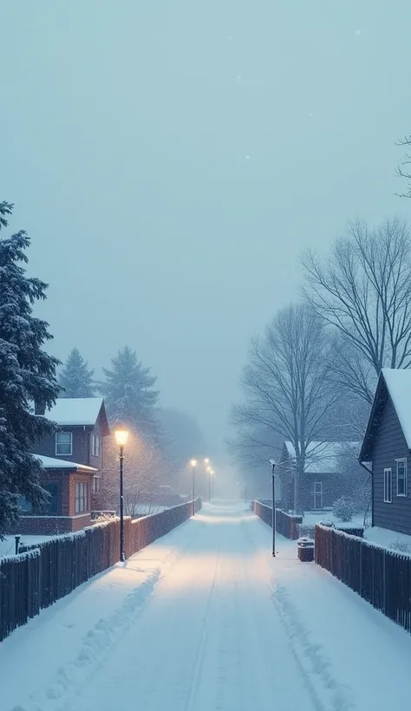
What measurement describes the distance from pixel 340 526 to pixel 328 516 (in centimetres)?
2009

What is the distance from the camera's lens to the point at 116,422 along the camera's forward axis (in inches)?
2685

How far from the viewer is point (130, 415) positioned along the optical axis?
6912 cm

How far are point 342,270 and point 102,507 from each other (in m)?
25.1

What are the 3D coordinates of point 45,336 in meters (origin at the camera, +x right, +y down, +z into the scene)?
(-3.53, -0.41, 16.08)

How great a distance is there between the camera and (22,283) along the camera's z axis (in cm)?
1550

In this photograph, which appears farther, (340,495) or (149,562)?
(340,495)

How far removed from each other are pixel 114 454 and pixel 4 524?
38.7 meters

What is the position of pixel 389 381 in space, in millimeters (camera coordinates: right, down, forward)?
(5964, 828, 23562)

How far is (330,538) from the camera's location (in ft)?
61.2

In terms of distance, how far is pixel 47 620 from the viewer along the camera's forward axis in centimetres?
1170

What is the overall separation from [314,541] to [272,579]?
188 inches

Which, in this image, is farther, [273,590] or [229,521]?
[229,521]

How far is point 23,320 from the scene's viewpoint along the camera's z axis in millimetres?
14883

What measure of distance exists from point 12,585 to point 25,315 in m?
6.57

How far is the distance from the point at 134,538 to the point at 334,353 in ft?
58.1

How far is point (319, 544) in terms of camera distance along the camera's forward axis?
21.0m

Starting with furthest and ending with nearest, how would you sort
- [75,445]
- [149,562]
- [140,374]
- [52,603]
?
[140,374]
[75,445]
[149,562]
[52,603]

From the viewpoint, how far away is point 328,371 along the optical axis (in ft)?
131

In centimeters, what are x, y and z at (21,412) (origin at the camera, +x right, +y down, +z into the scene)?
(-382, 118, 1509)

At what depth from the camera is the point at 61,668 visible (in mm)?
8680

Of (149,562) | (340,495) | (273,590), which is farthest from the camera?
(340,495)

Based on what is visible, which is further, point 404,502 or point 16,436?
point 404,502
